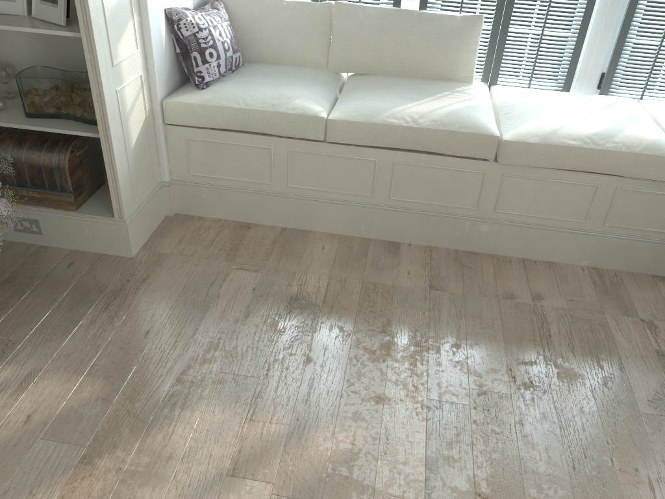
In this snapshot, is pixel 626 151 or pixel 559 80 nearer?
pixel 626 151

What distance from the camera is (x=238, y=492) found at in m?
1.72

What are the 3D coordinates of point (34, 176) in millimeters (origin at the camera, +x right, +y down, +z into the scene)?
(-1323, -324, 2553)

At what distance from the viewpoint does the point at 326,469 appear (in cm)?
180

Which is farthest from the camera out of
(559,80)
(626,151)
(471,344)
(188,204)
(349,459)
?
(559,80)

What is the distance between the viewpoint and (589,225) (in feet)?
8.88

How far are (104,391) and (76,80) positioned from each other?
1375 millimetres

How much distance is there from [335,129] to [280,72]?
601 mm

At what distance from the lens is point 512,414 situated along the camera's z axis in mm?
2023

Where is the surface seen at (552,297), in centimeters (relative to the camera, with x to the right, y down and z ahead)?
(100, 22, 260)

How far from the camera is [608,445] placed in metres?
1.94

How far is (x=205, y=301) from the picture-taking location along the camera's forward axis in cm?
244

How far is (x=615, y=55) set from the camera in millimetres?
2976

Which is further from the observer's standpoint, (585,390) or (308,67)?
(308,67)

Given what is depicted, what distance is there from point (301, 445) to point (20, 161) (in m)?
1.75

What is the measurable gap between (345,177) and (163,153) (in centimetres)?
90

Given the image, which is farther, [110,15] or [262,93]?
[262,93]

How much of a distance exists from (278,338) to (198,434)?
20.4 inches

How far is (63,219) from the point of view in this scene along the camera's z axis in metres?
2.61

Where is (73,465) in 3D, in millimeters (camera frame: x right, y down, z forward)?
(-795, 662, 1764)

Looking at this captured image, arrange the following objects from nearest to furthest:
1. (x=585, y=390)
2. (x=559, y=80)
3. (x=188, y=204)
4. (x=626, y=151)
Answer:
(x=585, y=390)
(x=626, y=151)
(x=188, y=204)
(x=559, y=80)

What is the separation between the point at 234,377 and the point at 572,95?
220cm

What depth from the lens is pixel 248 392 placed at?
2042mm
